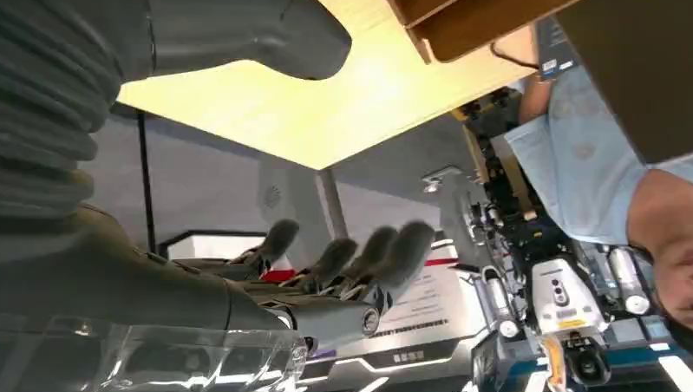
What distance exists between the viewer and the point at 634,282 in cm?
173.7

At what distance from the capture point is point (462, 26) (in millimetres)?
236

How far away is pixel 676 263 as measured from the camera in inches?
27.33

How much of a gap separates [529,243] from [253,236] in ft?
9.319

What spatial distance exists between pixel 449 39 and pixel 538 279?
1.942m

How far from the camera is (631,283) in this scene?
1743 millimetres

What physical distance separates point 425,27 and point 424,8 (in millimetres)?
26

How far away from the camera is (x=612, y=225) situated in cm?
79.5

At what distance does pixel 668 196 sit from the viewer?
2.390ft

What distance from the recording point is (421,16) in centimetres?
22.1

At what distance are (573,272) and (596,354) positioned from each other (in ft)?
1.425

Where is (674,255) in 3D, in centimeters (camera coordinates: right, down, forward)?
(62.1, 11.3, 69.9)

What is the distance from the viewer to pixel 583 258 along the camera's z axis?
6.158 feet

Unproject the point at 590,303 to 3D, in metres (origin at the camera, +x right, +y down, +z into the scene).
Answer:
(1.162, 0.512, 1.763)

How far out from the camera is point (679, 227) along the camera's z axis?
2.329 feet

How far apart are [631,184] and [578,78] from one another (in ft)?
0.828

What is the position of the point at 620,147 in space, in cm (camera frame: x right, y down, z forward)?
(57.5, -10.3, 77.8)

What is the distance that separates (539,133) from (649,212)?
0.273 metres
